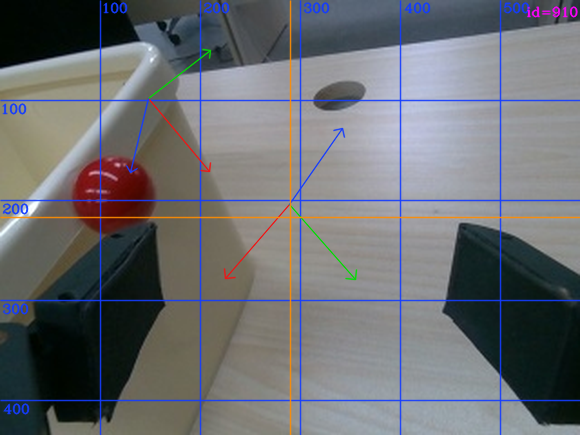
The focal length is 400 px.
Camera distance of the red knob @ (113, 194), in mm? 116 millimetres
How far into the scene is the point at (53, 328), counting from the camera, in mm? 61 millimetres
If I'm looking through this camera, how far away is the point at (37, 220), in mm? 111 millimetres
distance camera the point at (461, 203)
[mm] 260 millimetres
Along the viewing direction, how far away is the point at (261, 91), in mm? 429 millimetres
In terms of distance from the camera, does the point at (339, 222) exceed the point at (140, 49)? yes
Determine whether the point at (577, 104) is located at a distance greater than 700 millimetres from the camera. no
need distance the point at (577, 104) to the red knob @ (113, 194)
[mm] 323 millimetres
